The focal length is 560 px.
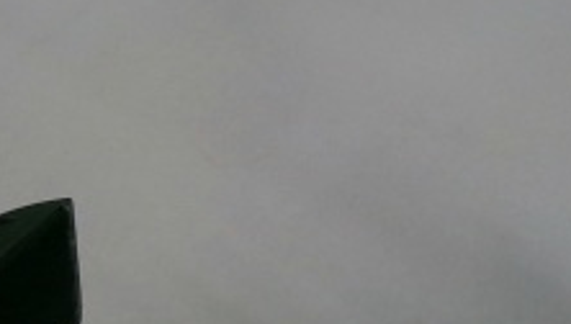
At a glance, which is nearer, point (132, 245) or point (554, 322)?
point (554, 322)

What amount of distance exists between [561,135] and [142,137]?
16.3 cm

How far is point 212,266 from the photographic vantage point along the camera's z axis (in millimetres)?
190

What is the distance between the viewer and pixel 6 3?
35.3 centimetres

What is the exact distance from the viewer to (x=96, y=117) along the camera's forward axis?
0.257 metres

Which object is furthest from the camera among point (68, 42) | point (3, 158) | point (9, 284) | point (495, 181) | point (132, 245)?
point (68, 42)

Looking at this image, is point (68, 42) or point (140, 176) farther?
point (68, 42)

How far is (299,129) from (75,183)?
9.6 cm

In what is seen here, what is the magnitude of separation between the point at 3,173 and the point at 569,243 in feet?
0.744

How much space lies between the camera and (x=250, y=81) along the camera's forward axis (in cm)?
24.6

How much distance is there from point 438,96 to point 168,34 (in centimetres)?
14.4

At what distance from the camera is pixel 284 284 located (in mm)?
179

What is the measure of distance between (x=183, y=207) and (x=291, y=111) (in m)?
0.058

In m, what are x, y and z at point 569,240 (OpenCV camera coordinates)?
(0.084, 0.023, 0.164)

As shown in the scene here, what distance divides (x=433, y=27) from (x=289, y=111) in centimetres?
7.2

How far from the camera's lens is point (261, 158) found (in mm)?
216

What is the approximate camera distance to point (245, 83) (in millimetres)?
246

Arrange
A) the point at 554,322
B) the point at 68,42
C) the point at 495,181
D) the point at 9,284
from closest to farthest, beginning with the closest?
the point at 9,284 < the point at 554,322 < the point at 495,181 < the point at 68,42

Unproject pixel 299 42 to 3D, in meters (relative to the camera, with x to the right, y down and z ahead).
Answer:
(0.006, -0.054, 0.255)

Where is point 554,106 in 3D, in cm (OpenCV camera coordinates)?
(9.4, -1.9, 19.6)

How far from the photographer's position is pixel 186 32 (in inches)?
11.11

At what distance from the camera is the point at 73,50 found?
29.8 cm

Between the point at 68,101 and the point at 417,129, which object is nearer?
the point at 417,129
